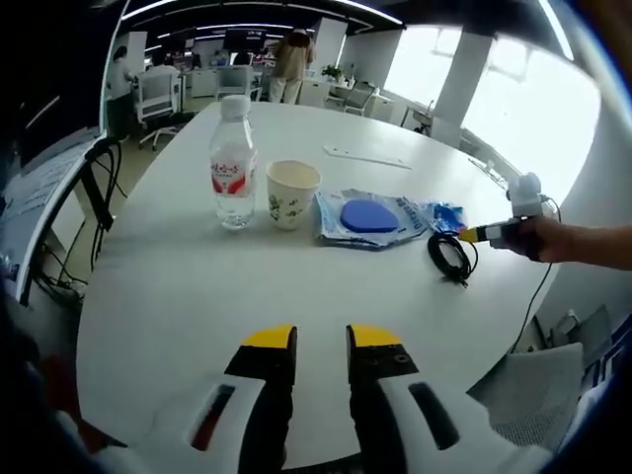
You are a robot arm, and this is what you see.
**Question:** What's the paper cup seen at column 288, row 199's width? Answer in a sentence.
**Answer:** The span of the paper cup seen at column 288, row 199 from edge to edge is 58 mm.

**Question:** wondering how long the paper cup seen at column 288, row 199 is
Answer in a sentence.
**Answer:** A ruler laid along the paper cup seen at column 288, row 199 would read about 98 mm.

